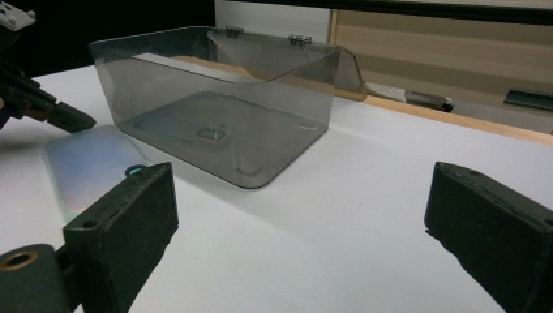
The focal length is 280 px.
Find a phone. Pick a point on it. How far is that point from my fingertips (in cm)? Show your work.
Where the fingertips would meet: at (298, 178), depth ~ 11.2 cm
Phone: at (91, 167), depth ~ 27.5 cm
Ahead = object depth - fingertip depth = 27.5 - 11.2 = 16.3 cm
Right of the fingertips ~ -18.8 cm
Down from the fingertips ~ 0.2 cm
Distance = sqrt(ahead**2 + right**2 + down**2) = sqrt(16.3**2 + (-18.8)**2 + 0.2**2) = 24.9 cm
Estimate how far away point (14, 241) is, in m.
0.20
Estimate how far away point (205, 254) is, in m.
0.19
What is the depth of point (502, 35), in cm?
105.0
